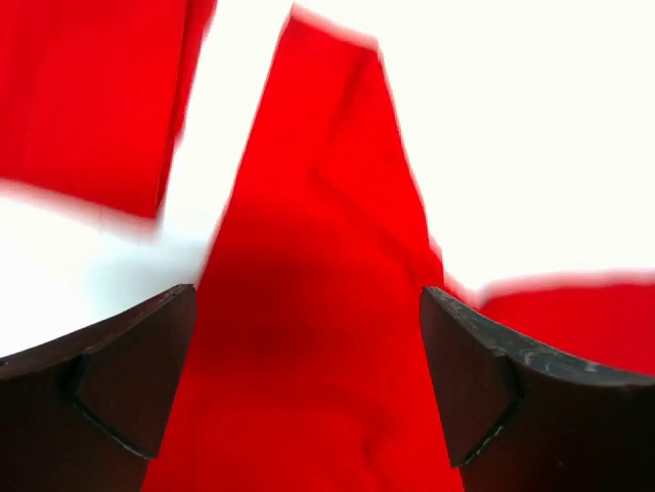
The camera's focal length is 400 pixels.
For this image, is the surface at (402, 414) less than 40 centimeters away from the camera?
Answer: Yes
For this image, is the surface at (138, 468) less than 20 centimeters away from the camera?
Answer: Yes
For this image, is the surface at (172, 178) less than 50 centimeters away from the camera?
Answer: Yes
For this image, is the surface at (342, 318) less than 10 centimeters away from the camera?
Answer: No
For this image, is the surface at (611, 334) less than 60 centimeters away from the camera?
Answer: Yes
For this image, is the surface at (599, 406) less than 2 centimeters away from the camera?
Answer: No
